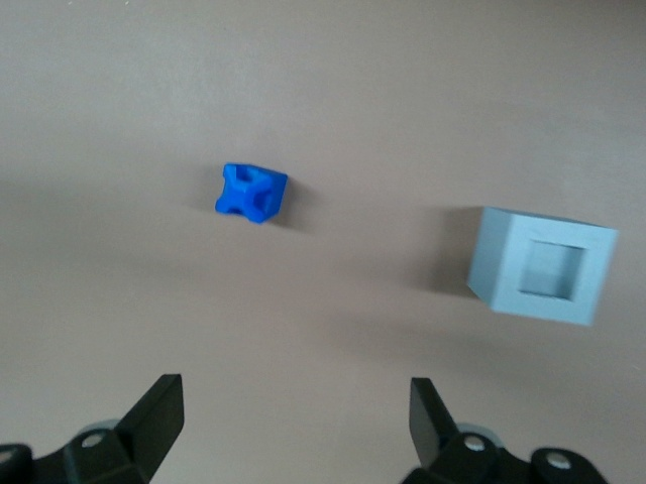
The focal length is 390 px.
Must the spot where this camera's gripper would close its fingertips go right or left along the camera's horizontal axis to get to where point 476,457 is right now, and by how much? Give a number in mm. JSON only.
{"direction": "right", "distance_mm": 45}

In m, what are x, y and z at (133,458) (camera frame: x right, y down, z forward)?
(-0.053, 0.059, 0.104)

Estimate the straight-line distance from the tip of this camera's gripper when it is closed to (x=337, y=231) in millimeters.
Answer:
282

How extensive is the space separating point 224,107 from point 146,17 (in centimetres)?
11.8

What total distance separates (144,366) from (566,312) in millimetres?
466

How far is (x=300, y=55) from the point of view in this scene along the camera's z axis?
1.297ft

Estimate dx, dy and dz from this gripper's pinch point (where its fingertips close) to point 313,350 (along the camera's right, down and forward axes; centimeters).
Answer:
(-0.7, 7.3, 30.2)

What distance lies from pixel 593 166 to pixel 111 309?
22.02 inches

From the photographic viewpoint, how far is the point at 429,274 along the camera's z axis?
17.01 inches

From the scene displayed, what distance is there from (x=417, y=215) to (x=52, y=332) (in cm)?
45.6

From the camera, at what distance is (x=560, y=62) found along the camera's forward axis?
1.260 feet

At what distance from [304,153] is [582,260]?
0.933ft

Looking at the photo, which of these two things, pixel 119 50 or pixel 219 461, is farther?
pixel 219 461

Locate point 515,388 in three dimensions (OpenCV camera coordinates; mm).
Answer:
(220, 172, 453)

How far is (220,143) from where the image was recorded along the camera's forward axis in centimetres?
41.6

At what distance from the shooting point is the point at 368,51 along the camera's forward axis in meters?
0.391

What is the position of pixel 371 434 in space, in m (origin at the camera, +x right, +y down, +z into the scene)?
(0.054, 0.235, 0.474)

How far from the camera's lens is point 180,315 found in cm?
45.6

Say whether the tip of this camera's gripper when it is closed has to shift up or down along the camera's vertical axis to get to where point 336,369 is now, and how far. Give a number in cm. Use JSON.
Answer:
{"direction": "down", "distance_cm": 9.7}

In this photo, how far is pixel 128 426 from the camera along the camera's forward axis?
10.5cm

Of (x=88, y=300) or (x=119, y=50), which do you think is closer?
(x=119, y=50)

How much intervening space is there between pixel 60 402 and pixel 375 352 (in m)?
0.404

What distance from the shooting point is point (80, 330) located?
0.467 metres

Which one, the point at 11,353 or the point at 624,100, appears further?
the point at 11,353

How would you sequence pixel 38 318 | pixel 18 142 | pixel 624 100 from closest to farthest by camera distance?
pixel 624 100 < pixel 18 142 < pixel 38 318

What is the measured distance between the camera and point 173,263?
0.445 metres

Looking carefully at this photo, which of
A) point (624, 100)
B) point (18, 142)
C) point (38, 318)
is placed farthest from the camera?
point (38, 318)
